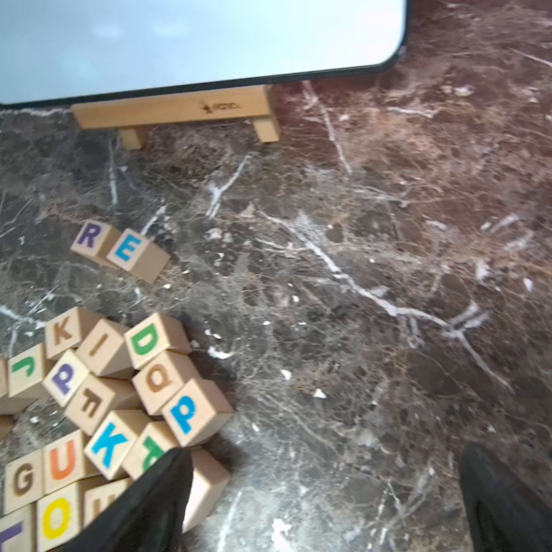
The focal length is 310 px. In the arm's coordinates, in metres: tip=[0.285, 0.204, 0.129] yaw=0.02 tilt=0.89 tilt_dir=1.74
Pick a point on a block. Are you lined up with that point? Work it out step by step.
Block: pixel (169, 370)
Where the gripper would land, going straight down: (356, 442)
Gap right in the picture ≈ -0.124 m
Gap up in the picture ≈ 0.041 m
Picture right, in the arm's axes = (cos(yaw), sin(yaw)) = (cos(0.02), sin(0.02)) = (1.000, 0.020)
Picture up, in the arm's axes = (-sin(yaw), cos(yaw)) = (-0.020, 1.000)
Move = gap right × picture right + gap up × picture up = -0.124 × (1.000, 0.020) + 0.041 × (-0.020, 1.000) = (-0.125, 0.039) m
Goal = tip + move = (0.285, 0.204) + (-0.125, 0.039) = (0.160, 0.243) m
Distance to move = √((-0.125)² + 0.039²) = 0.131 m
Lined up (within 0.02 m)? 0.131 ≥ 0.02, so no
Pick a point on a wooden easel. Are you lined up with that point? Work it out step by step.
Wooden easel: pixel (129, 116)
Where the gripper would land, going straight down: (356, 442)
Gap right in the picture ≈ -0.189 m
Gap up in the picture ≈ 0.248 m
Picture right, in the arm's axes = (cos(yaw), sin(yaw)) = (cos(0.02), sin(0.02)) = (1.000, 0.020)
Picture up, in the arm's axes = (-sin(yaw), cos(yaw)) = (-0.020, 1.000)
Move = gap right × picture right + gap up × picture up = -0.189 × (1.000, 0.020) + 0.248 × (-0.020, 1.000) = (-0.194, 0.244) m
Goal = tip + move = (0.285, 0.204) + (-0.194, 0.244) = (0.091, 0.448) m
Distance to move = √((-0.194)² + 0.244²) = 0.312 m
Lined up (within 0.02 m)? 0.312 ≥ 0.02, so no
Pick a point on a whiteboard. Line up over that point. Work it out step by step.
Whiteboard: pixel (44, 50)
Where the gripper would land, going straight down: (356, 442)
Gap right in the picture ≈ -0.252 m
Gap up in the picture ≈ 0.289 m
Picture right, in the arm's axes = (cos(yaw), sin(yaw)) = (cos(0.02), sin(0.02)) = (1.000, 0.020)
Picture up, in the arm's axes = (-sin(yaw), cos(yaw)) = (-0.020, 1.000)
Move = gap right × picture right + gap up × picture up = -0.252 × (1.000, 0.020) + 0.289 × (-0.020, 1.000) = (-0.258, 0.284) m
Goal = tip + move = (0.285, 0.204) + (-0.258, 0.284) = (0.027, 0.488) m
Distance to move = √((-0.258)² + 0.284²) = 0.384 m
Lined up to begin with (within 0.02 m)? 0.384 ≥ 0.02, so no
